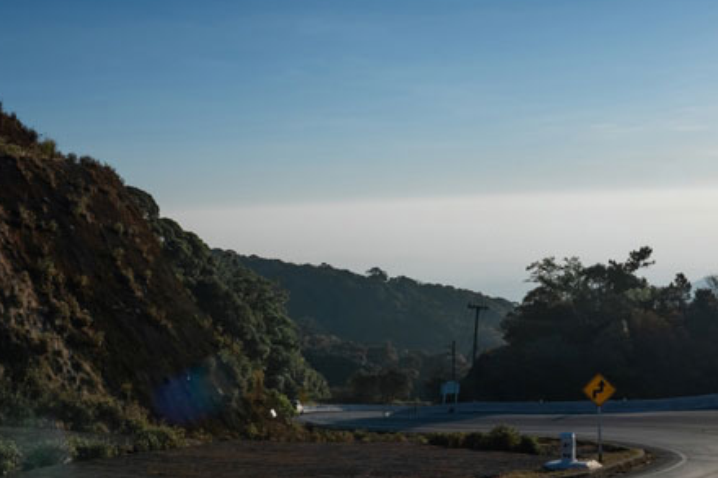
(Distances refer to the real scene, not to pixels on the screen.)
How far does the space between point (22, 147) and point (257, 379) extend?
9411mm

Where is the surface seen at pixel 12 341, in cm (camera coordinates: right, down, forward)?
(-717, 216, 2277)

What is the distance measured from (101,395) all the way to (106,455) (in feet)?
15.8

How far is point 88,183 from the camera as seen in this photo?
1218 inches

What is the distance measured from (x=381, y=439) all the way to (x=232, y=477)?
13.1m

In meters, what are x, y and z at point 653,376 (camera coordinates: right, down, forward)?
(21.56, 10.03, 74.19)

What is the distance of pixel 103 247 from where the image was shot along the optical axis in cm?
2920

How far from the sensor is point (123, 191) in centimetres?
3342

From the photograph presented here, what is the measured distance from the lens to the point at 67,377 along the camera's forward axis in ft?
76.9

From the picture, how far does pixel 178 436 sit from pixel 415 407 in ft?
146

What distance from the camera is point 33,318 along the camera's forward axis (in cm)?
2414

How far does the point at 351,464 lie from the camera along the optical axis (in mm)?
20276

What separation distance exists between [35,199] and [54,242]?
58.0 inches

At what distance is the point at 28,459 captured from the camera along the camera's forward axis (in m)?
16.8

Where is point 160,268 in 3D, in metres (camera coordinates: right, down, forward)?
(-5.68, 0.87, 31.23)

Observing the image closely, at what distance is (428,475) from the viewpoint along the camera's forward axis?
61.2 ft

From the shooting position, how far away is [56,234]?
2776 centimetres
